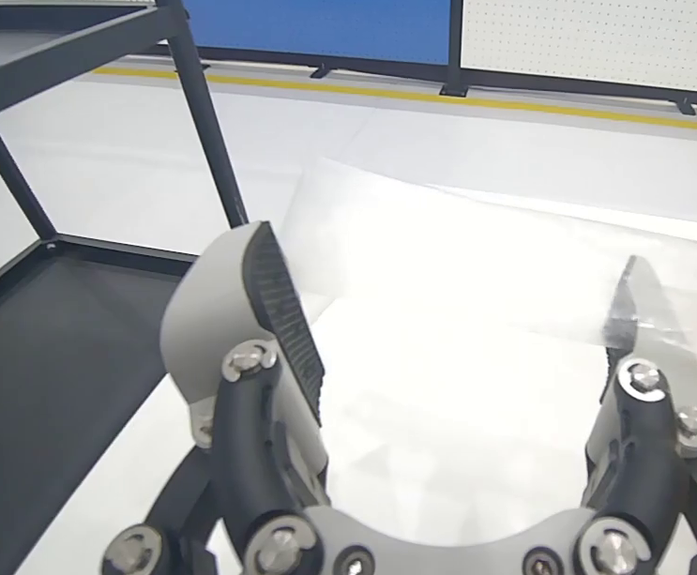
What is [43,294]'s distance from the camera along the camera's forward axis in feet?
2.32

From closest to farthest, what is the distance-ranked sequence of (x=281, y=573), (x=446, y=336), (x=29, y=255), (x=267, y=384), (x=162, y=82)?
(x=281, y=573), (x=267, y=384), (x=446, y=336), (x=29, y=255), (x=162, y=82)

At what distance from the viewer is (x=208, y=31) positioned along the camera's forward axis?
2461mm

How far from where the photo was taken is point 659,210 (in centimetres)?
135.3

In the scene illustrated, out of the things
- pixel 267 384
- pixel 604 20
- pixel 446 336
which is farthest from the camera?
pixel 604 20

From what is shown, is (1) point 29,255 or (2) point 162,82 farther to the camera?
(2) point 162,82

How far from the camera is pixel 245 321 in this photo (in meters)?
0.10

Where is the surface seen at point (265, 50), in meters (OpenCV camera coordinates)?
(-0.443, -1.263, 2.415)

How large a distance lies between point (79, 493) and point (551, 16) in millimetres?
2269

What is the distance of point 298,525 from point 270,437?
2.1 cm

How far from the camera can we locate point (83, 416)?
1.801 feet

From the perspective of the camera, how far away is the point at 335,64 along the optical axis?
232.1 cm

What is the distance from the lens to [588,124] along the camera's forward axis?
182.8 cm

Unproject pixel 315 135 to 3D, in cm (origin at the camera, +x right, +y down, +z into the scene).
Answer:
(-13.7, -64.2, 191.4)

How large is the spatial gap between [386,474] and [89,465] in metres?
0.39

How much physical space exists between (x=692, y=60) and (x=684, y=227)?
2050mm

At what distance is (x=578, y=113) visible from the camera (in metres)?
1.91

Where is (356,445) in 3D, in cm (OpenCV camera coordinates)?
(0.5, 8.7, 25.9)

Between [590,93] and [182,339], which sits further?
[590,93]

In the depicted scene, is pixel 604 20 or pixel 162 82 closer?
pixel 604 20

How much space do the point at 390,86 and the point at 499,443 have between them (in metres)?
2.32

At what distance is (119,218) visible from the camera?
154.4cm

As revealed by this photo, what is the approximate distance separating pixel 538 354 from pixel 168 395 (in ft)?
0.78
